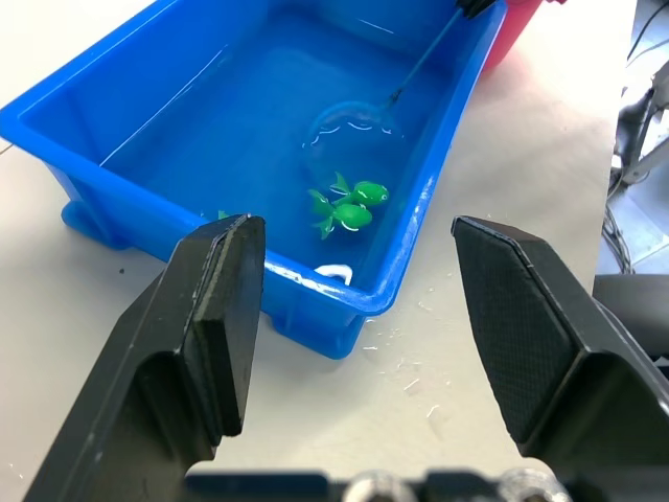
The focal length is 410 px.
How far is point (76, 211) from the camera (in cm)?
21.3
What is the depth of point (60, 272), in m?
0.213
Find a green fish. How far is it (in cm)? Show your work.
Position in the image: (366, 194)
Opposite edges: (330, 189), (387, 191)
Size in pixels = sqrt((387 - 330)**2 + (191 - 189)**2) = 57 px
Physical size ~ 3.4 cm
Depth = focal length * physical size / size in pixels = 410 * 3.4 / 57 = 24.5 cm
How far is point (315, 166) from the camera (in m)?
0.260
